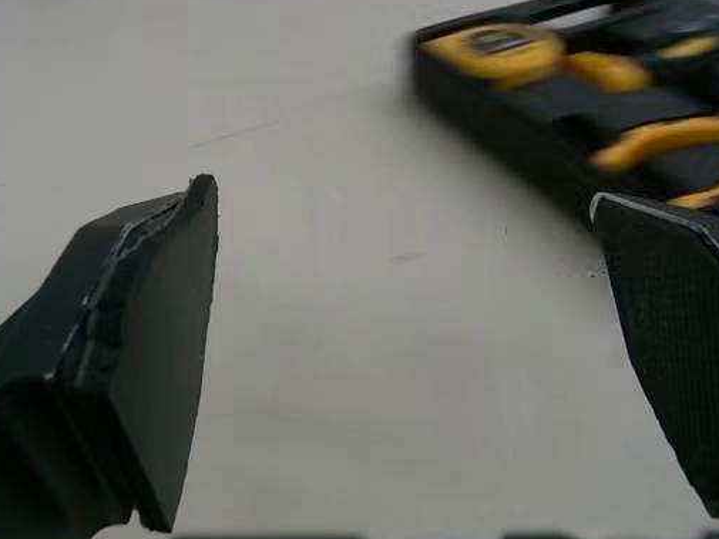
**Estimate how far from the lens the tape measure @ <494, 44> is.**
Roughly 10 in.

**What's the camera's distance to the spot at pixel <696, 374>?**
About 3 in from the camera.

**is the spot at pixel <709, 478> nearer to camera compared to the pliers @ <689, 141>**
yes

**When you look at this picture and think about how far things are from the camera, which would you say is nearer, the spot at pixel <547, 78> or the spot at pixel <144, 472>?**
Closer: the spot at pixel <144, 472>

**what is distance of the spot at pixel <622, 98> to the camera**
Roughly 9 in from the viewpoint.

